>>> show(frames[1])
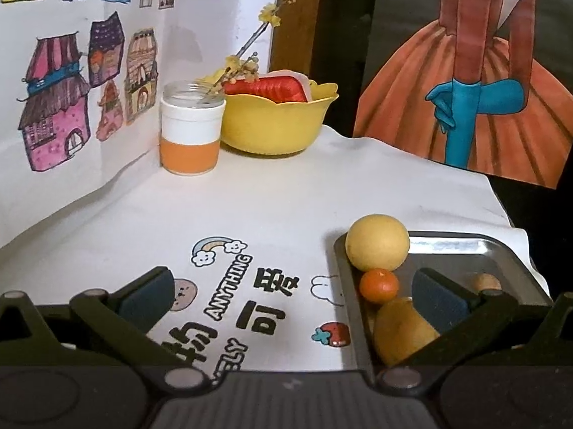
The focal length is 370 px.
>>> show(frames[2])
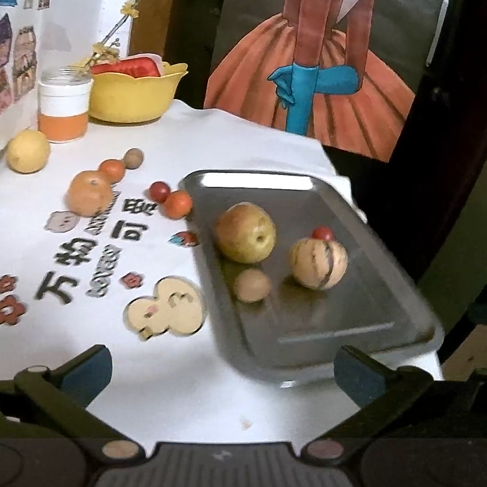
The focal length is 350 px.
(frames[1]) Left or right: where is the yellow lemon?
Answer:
right
